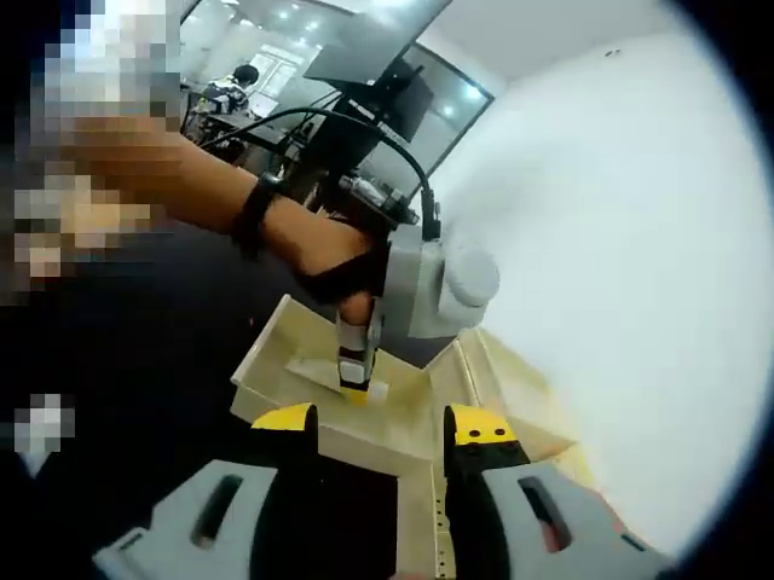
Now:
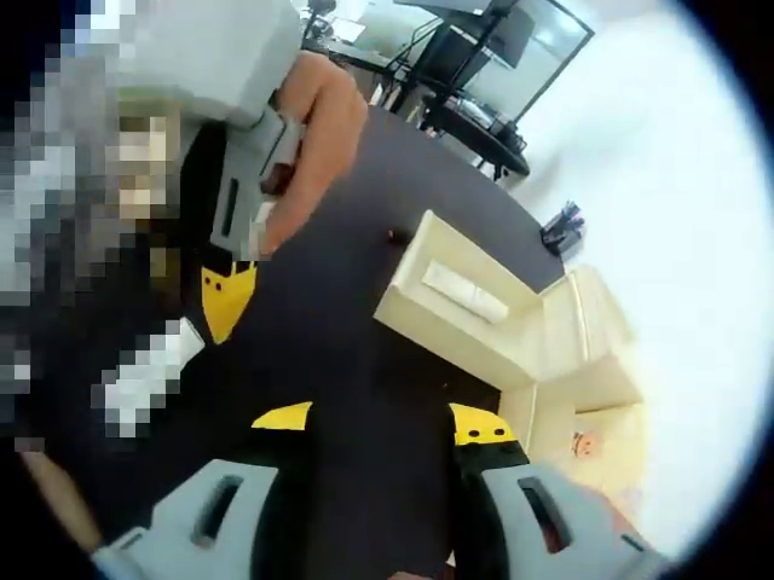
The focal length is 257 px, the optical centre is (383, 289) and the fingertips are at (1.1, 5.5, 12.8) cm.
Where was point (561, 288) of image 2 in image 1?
[447, 357]
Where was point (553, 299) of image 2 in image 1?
[439, 370]
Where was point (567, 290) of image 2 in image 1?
[454, 358]
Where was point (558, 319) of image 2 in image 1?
[447, 389]
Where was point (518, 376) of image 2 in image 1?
[407, 460]
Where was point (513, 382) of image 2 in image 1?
[405, 466]
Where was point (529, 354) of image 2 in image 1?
[420, 433]
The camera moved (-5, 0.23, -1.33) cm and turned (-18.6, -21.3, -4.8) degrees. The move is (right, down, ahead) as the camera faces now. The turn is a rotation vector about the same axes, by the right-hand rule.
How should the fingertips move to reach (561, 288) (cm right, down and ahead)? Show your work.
Same point in image 1: (447, 357)
Lens distortion: too large to triangulate
Estimated depth: about 26.8 cm
Right of the camera: about 22.5 cm
Down from the camera: about -0.2 cm
From the fingertips = (right, down, depth) - fingertips = (22.5, -0.2, 26.8) - (1.1, 5.5, 12.8) = (21.4, -5.7, 14.0) cm
Between the fingers? no
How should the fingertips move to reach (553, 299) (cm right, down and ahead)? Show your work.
Same point in image 1: (439, 370)
Lens distortion: too large to triangulate
Estimated depth: about 27.6 cm
Right of the camera: about 21.6 cm
Down from the camera: about 1.2 cm
From the fingertips = (right, down, depth) - fingertips = (21.6, 1.2, 27.6) - (1.1, 5.5, 12.8) = (20.5, -4.3, 14.8) cm
Between the fingers? no
